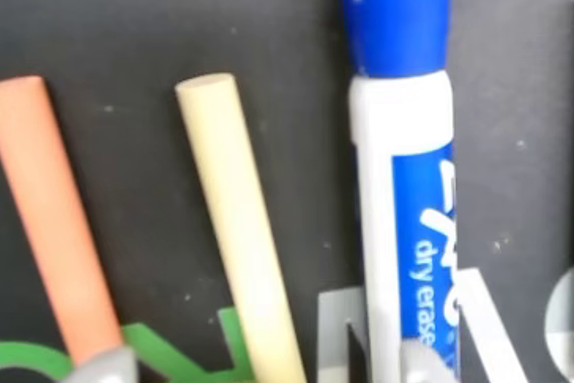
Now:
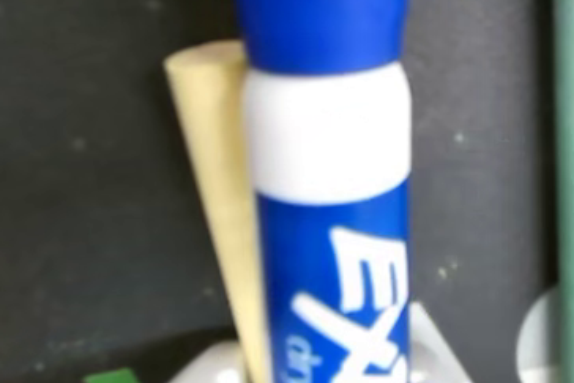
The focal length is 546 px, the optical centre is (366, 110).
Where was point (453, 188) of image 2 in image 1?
[512, 181]
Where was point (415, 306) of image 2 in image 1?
[473, 270]
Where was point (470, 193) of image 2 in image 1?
[524, 185]
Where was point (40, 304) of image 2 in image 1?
[202, 245]
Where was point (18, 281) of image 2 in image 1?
[191, 225]
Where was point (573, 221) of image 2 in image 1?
out of view
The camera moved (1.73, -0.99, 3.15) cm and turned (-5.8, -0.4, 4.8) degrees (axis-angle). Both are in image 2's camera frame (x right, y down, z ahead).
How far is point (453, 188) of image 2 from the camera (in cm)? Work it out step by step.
In image 1: (512, 181)
Lens distortion: small
Without the rotation = (512, 181) rotated by (5.8, 0.4, -4.8) degrees = (518, 113)
Parallax in y = 113 - 188 = -75 px
Pixels from centre = 113 - 110 = 3 px
Depth = (focal length · move down - pixels from centre · move ahead) / parallax = (546 · (-0.99) - 3 · 3.15) / (-75) = (-540.54 - 9.45) / (-75) = -549.99 / (-75) = 7.3 cm
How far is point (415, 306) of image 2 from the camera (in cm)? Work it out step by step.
In image 1: (473, 270)
Lens distortion: small
Without the rotation = (473, 270) rotated by (5.8, 0.4, -4.8) degrees = (485, 202)
Parallax in y = 202 - 306 = -104 px
Pixels from centre = 202 - 110 = 92 px
Depth = (focal length · move down - pixels from centre · move ahead) / parallax = (546 · (-0.99) - 92 · 3.15) / (-104) = (-540.54 - 289.8) / (-104) = -830.34 / (-104) = 8.0 cm
